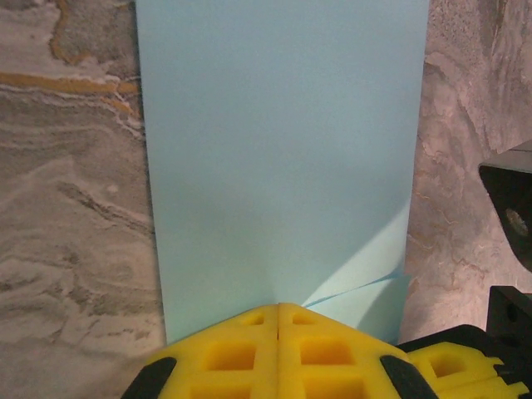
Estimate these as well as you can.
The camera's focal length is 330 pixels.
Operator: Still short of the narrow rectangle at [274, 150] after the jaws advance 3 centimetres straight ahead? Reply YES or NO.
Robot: NO
